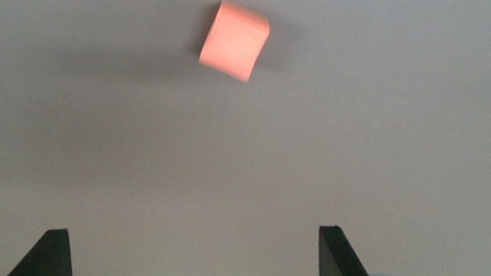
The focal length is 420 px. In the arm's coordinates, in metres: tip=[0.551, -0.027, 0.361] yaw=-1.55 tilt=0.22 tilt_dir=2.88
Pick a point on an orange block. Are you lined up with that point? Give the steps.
Orange block: pixel (235, 40)
Going straight down, the gripper lands at: (228, 41)
Error right in the image ~ 0.008 m
Error up in the image ~ 0.001 m
Image right, in the arm's axes = (cos(yaw), sin(yaw)) = (cos(-1.55), sin(-1.55)) = (0.021, -1.000)
Image up, in the arm's axes = (-sin(yaw), cos(yaw)) = (1.000, 0.021)
Move = error right * image right + error up * image up = 0.008 * (0.021, -1.000) + 0.001 * (1.000, 0.021) = (0.001, -0.008) m
New position = tip + move = (0.551, -0.027) + (0.001, -0.008) = (0.552, -0.035) m
Length of the move = sqrt(0.001**2 + (-0.008)**2) = 0.008 m
Lined up (within 0.02 m)? 0.008 < 0.02, so yes
